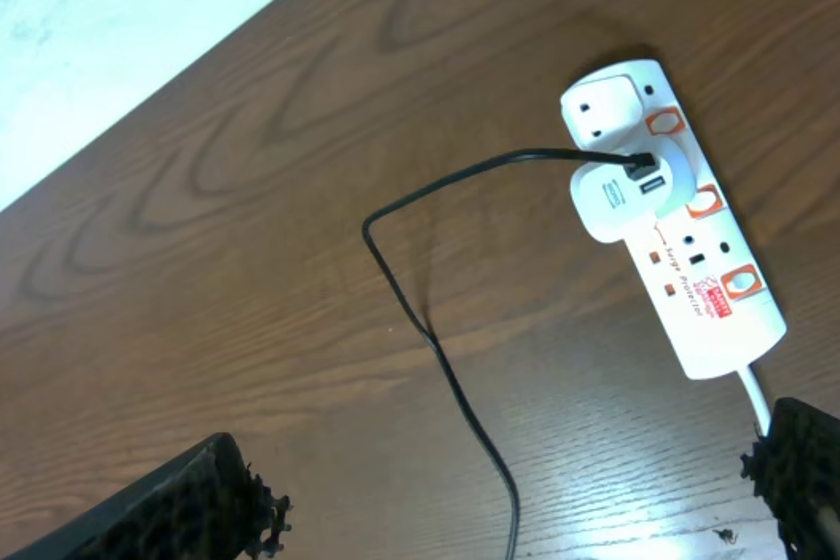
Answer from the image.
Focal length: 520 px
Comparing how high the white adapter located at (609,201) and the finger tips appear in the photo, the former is higher.
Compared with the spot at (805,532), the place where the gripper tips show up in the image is higher.
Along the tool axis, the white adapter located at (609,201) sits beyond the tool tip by 22.8 cm.
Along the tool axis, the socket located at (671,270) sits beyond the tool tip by 22.5 cm.
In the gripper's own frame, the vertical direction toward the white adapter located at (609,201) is down.
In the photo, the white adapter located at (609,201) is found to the right of the gripper.
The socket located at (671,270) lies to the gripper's right.
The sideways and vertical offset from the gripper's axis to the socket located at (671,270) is 11.5 cm right and 6.4 cm down.
